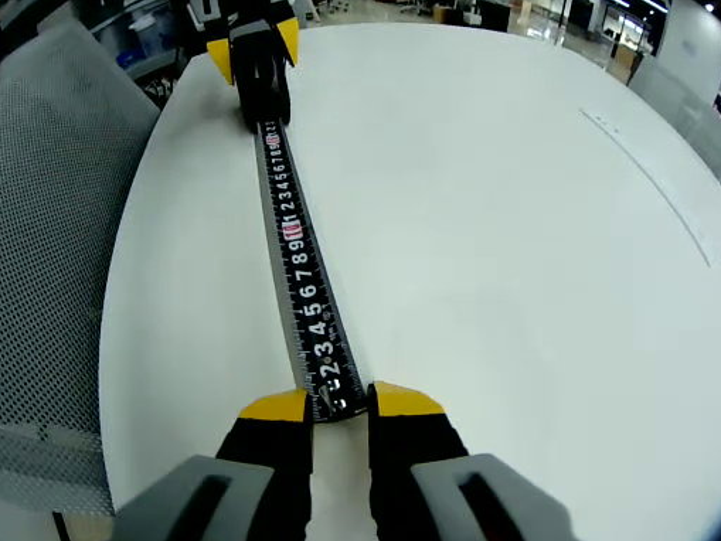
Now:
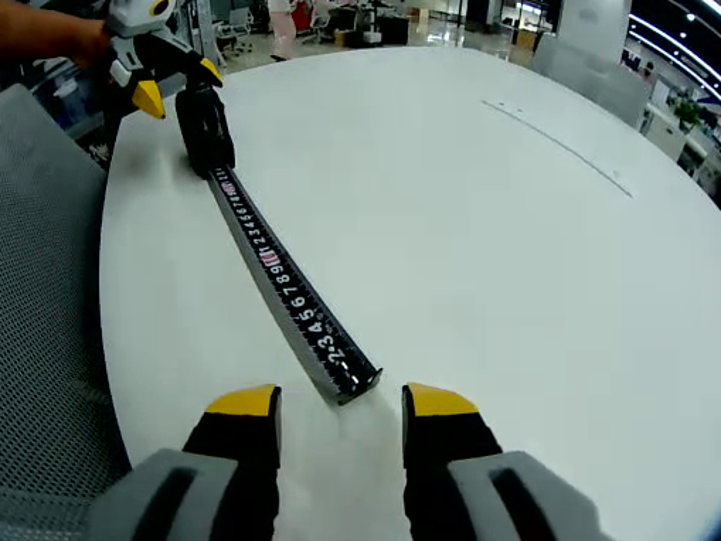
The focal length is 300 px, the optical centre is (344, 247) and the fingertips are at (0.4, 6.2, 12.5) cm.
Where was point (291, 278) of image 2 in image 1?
[308, 258]
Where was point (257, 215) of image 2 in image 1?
[294, 179]
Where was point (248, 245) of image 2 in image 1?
[272, 212]
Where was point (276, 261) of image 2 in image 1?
[299, 234]
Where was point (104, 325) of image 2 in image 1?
[111, 274]
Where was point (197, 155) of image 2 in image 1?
[249, 105]
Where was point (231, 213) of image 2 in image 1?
[266, 172]
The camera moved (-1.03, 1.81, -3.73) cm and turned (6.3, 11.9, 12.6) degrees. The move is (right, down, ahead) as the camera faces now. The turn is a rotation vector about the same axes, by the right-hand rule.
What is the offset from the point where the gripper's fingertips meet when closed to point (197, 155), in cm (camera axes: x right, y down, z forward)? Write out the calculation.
Match in image 1: (249, 105)
Lens distortion: too large to triangulate
Depth ≈ 26.2 cm
Right of the camera ≈ -14.5 cm
Down from the camera ≈ -9.1 cm
From the fingertips = (right, down, depth) − fingertips = (-14.5, -9.1, 26.2) − (0.4, 6.2, 12.5) = (-14.9, -15.3, 13.7) cm
Between the fingers? no
